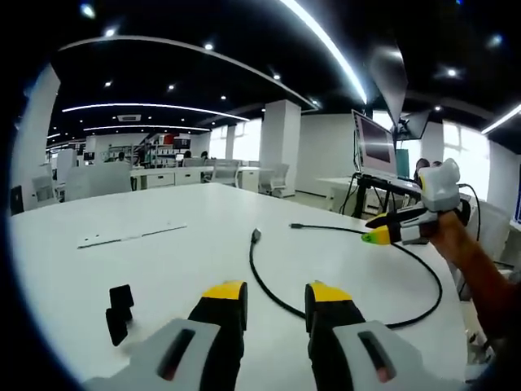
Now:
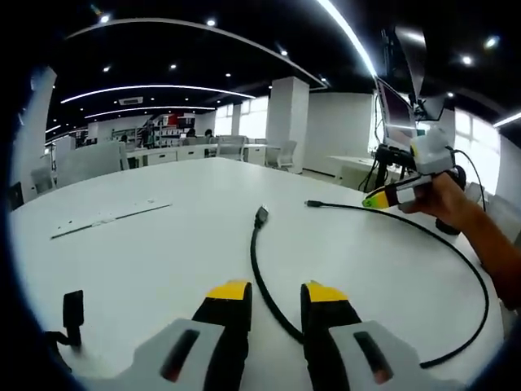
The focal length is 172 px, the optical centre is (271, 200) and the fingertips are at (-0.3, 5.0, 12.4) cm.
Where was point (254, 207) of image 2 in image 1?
[250, 229]
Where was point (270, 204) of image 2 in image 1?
[263, 227]
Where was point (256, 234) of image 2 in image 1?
[252, 248]
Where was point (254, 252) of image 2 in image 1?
[253, 262]
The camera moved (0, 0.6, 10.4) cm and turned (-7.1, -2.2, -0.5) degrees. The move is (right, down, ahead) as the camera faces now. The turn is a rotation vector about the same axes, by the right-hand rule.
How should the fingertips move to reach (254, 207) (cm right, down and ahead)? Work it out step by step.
Match in image 1: (250, 229)
Lens distortion: small
Corrected for the turn = (250, 229) rotated by (7.1, 2.2, 0.5) degrees = (257, 207)
Parallax in x = 257 - 254 = 3 px, too small to triangulate
Estimated depth ≈ 30.5 cm
Right of the camera = (x - centre x) * depth / focal length = (254 - 271) * 30.5 / 172 = -3.0 cm
Down from the camera = (y - centre y) * depth / focal length = (207 - 200) * 30.5 / 172 = 1.2 cm
From the fingertips = (right, down, depth) - fingertips = (-3.0, 1.2, 30.5) - (-0.3, 5.0, 12.4) = (-2.7, -3.8, 18.1) cm
Is that point where the fingertips would close? no
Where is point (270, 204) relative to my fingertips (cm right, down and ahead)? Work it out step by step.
Match in image 1: (263, 227)
Lens distortion: small
Corrected for the turn = (263, 227) rotated by (7.1, 2.2, 0.5) degrees = (270, 205)
Parallax in y = 205 - 204 = 1 px, too small to triangulate
Estimated depth ≈ 32.1 cm
Right of the camera ≈ -0.2 cm
Down from the camera ≈ 0.9 cm
From the fingertips = (right, down, depth) - fingertips = (-0.2, 0.9, 32.1) - (-0.3, 5.0, 12.4) = (0.1, -4.1, 19.7) cm
Is that point where the fingertips would close? no
